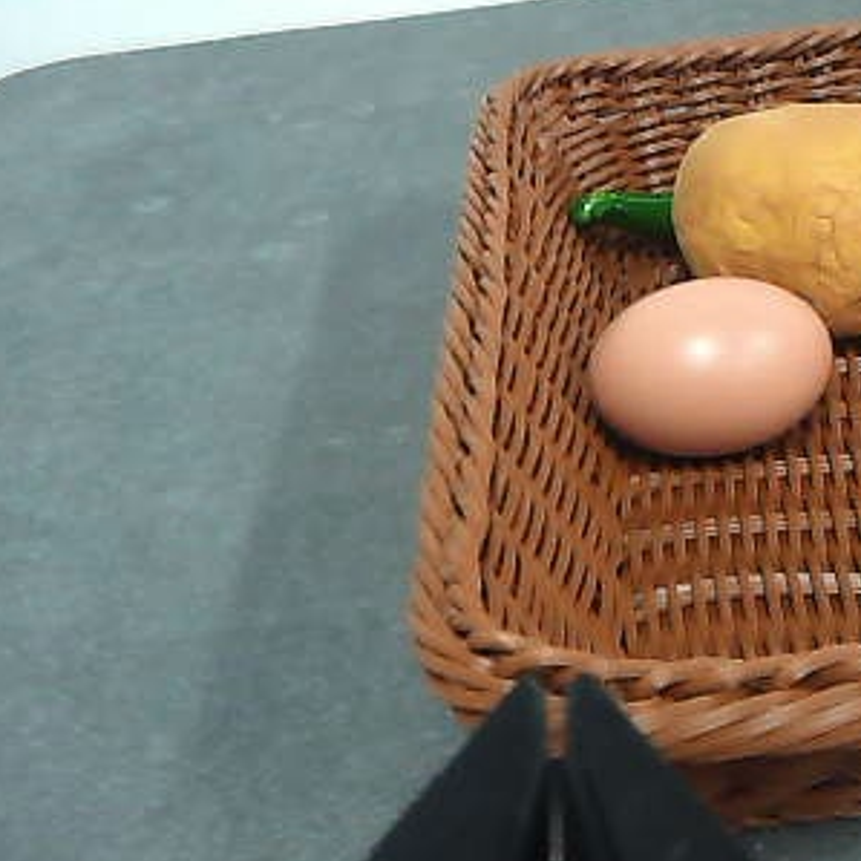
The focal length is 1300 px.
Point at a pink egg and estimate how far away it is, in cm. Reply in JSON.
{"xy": [712, 364], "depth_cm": 30.7}
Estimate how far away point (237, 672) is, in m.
0.302
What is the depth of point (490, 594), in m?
0.228
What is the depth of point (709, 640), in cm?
27.9
